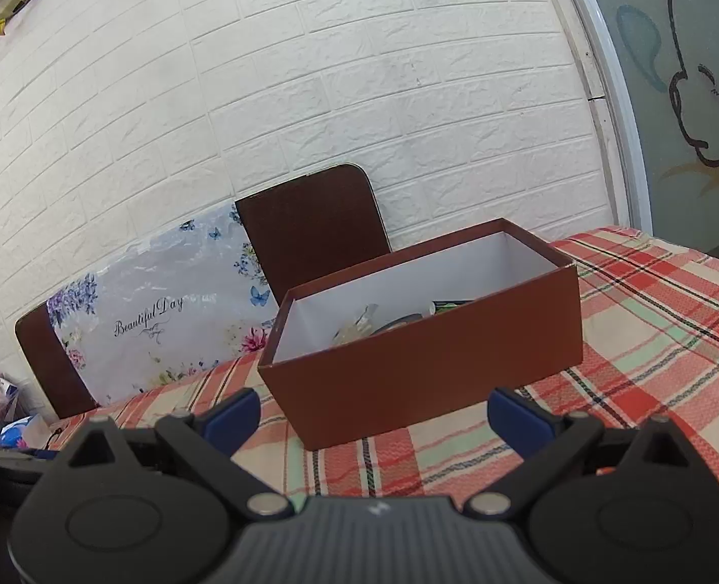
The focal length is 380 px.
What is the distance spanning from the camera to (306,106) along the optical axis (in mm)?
534

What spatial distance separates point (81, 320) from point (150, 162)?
31.9 centimetres

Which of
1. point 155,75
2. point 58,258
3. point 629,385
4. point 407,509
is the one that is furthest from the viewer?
point 58,258

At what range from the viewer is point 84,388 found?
0.601m

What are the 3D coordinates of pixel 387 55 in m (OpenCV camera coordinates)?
(0.040, -0.381, 0.518)

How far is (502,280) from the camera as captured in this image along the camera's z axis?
1.454 feet

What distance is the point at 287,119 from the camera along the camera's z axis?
1.761 ft

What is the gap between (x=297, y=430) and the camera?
12.42 inches

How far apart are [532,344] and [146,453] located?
0.285 m

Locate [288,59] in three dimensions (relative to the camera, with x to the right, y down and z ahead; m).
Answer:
(-0.116, -0.367, 0.508)

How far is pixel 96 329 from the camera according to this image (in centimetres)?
57.0

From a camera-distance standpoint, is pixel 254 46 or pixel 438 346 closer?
pixel 438 346

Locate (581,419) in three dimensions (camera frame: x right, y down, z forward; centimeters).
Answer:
(5.6, 3.2, 8.0)

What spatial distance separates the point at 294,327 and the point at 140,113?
46.2cm

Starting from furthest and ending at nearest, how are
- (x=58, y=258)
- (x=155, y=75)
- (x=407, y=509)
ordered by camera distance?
(x=58, y=258), (x=155, y=75), (x=407, y=509)

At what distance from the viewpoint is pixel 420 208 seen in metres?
0.592

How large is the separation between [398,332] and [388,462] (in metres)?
0.107

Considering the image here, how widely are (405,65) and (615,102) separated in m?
0.408

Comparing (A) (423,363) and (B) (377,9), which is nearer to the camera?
(A) (423,363)

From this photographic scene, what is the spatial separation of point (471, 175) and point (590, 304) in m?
0.305

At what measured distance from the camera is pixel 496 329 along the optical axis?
27.7 centimetres

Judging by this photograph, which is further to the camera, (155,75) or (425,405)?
(155,75)

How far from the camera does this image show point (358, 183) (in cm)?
55.5
